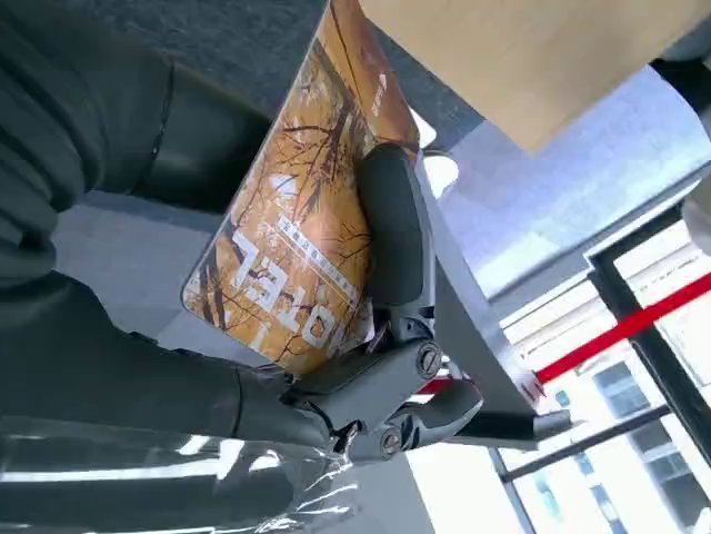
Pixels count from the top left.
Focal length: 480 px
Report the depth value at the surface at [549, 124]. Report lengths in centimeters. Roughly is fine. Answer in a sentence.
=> The distance between the lens and the surface at [549, 124] is 54 centimeters.
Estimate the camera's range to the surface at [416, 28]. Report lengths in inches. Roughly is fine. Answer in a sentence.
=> Along the camera's viewing axis, the surface at [416, 28] is 14 inches out.
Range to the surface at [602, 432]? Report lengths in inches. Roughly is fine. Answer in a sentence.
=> In camera coordinates, the surface at [602, 432] has a depth of 142 inches.
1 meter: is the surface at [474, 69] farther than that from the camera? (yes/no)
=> no
